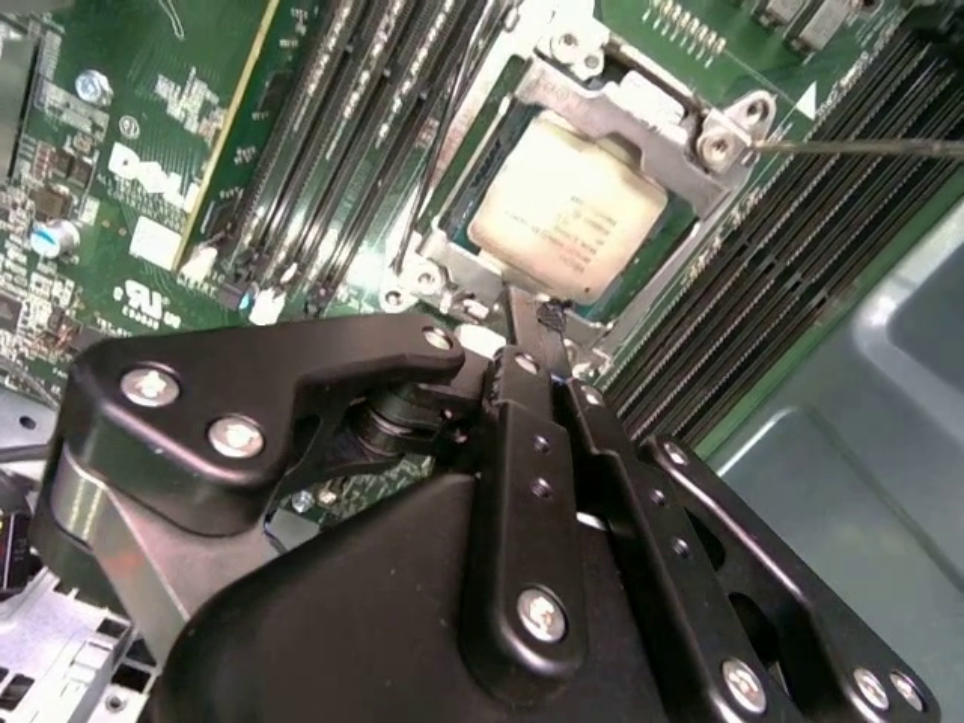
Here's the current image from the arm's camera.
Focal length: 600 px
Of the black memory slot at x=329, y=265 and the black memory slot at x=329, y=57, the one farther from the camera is the black memory slot at x=329, y=265.
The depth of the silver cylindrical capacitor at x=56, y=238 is 16 centimeters.
